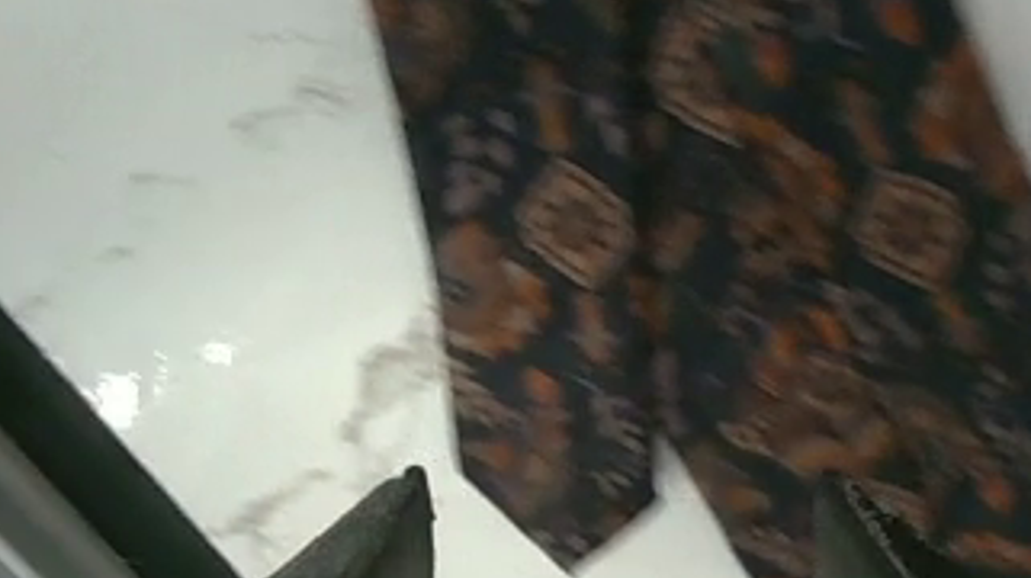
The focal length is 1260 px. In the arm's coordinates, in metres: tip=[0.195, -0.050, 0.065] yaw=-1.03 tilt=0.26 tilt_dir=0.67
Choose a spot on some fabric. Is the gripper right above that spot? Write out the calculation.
Fabric: pixel (740, 223)
Spot straight below the gripper: (632, 301)
Offset right in the picture: about 0.016 m
Offset up in the picture: about 0.010 m
Picture right, in the arm's axes = (cos(yaw), sin(yaw)) = (cos(-1.03), sin(-1.03)) = (0.515, -0.857)
Picture up, in the arm's axes = (-sin(yaw), cos(yaw)) = (0.857, 0.515)
Move = offset right * picture right + offset up * picture up = 0.016 * (0.515, -0.857) + 0.010 * (0.857, 0.515) = (0.017, -0.009) m
New position = tip + move = (0.195, -0.050) + (0.017, -0.009) = (0.212, -0.059) m
Distance to move = sqrt(0.017^2 + (-0.009)^2) = 0.019 m
Lined up (within 0.02 m)? 0.019 < 0.02, so yes
